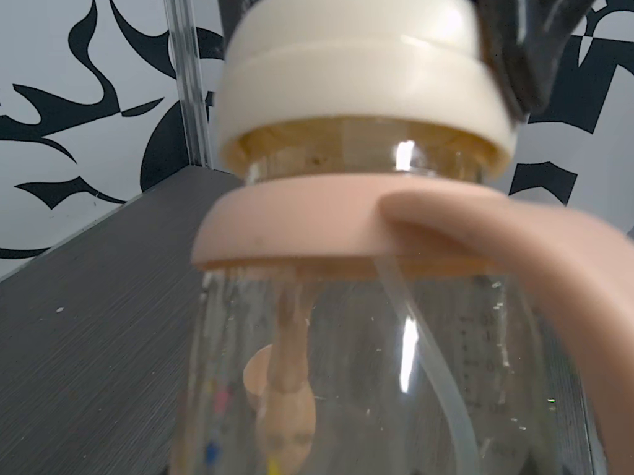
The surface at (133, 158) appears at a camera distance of 78.4 centimetres.
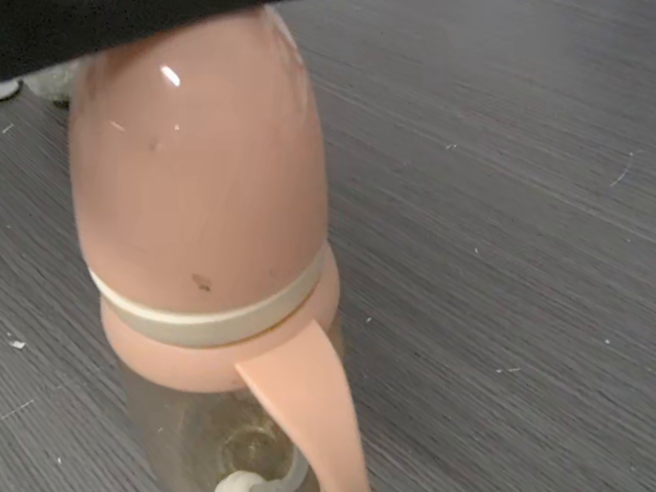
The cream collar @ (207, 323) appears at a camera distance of 13.0 centimetres.
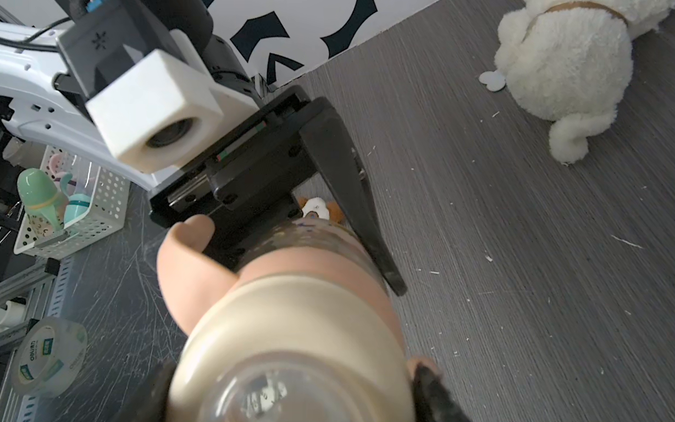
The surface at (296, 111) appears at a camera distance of 18.6 centimetres.
